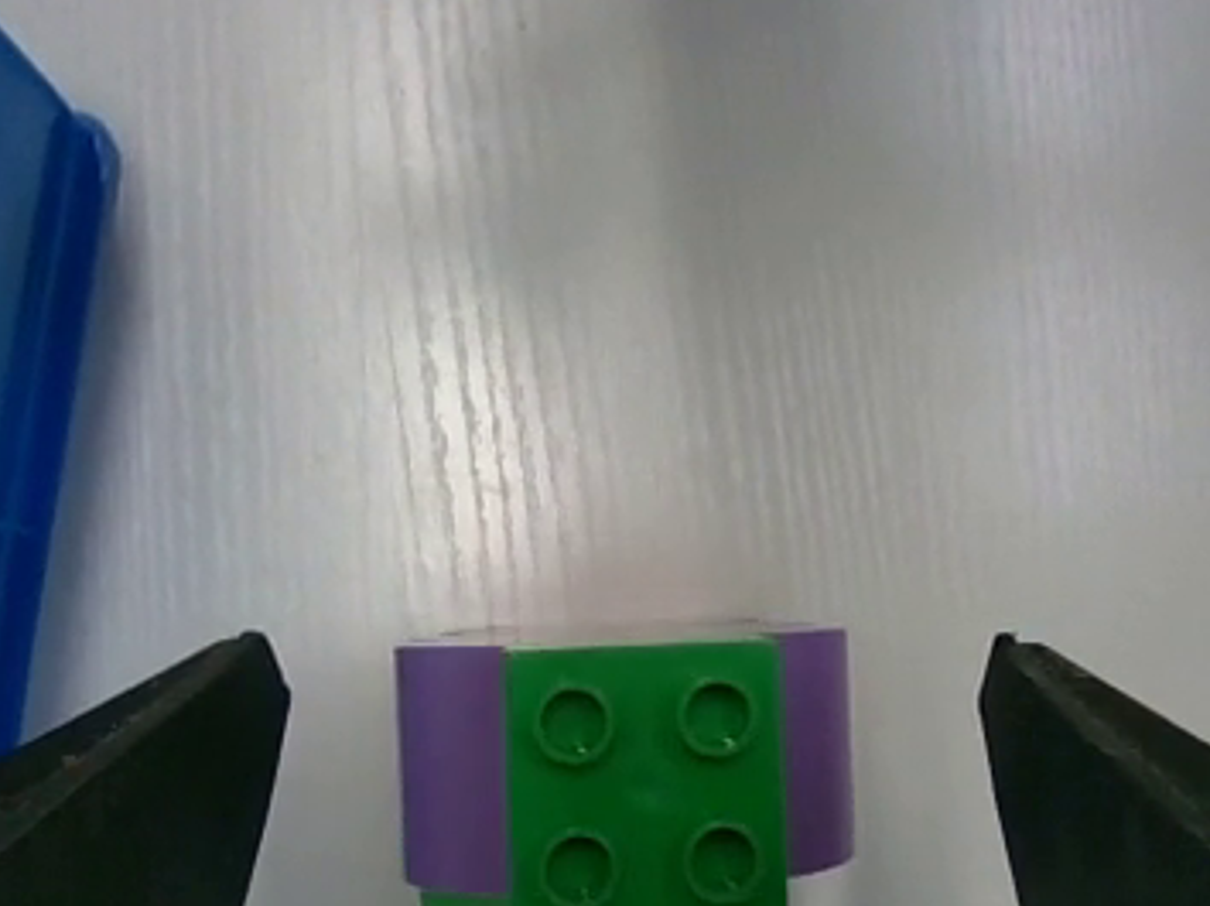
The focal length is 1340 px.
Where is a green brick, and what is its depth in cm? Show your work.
Position in the image: (644, 747)
Endpoints: (509, 791), (785, 780)
Size in the image = √((785 − 509)² + (791 − 780)²) = 276 px
Physical size ≈ 3.1 cm
Distance from the camera = focal length × physical size / size in the image = 1340 × 3.1 / 276 = 15.1 cm
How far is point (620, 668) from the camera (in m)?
0.150
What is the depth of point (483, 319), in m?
0.284
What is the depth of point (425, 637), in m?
0.278
